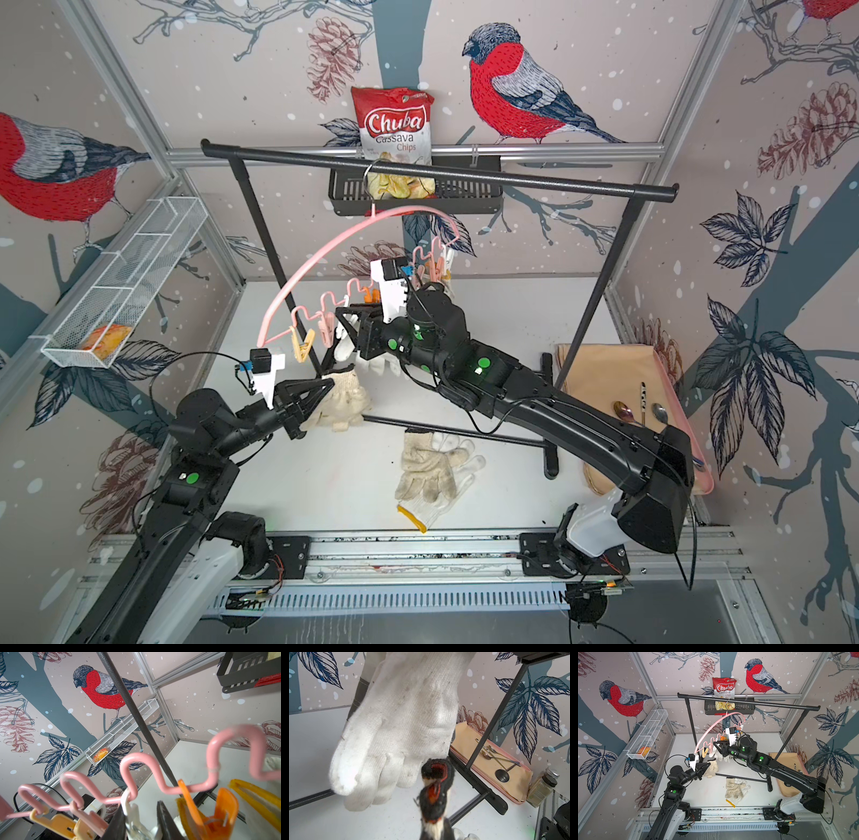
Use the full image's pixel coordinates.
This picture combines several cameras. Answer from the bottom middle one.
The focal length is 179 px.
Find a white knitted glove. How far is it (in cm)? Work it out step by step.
Pixel: (409, 702)
Endpoints: (366, 691), (455, 722)
Apparent size = sqrt((455 - 366)**2 + (722 - 691)**2) = 94 px
Physical size ~ 9.4 cm
Depth = focal length * physical size / apparent size = 179 * 9.4 / 94 = 17.9 cm
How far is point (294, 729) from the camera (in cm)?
48.0
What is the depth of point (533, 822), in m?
0.543
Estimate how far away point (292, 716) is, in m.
0.518
